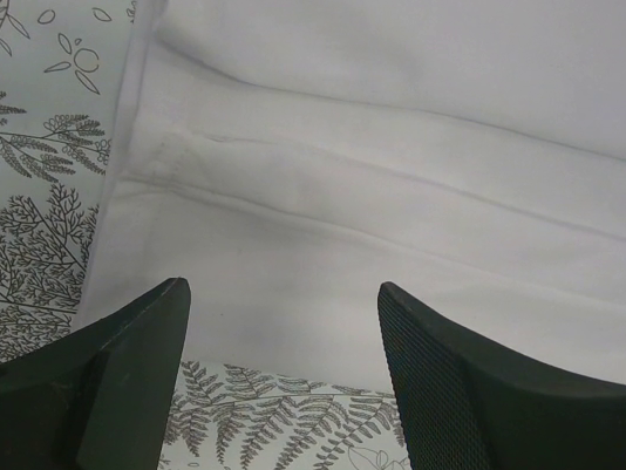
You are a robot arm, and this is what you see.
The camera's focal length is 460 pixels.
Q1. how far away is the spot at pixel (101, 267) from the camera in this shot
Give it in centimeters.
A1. It's about 17.8 cm away.

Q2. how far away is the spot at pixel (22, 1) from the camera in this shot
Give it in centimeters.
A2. It's about 14.5 cm away.

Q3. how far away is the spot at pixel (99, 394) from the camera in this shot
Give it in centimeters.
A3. It's about 7.9 cm away.

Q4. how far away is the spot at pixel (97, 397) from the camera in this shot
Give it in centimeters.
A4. It's about 7.9 cm away.

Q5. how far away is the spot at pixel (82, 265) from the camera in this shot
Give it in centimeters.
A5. It's about 17.6 cm away.

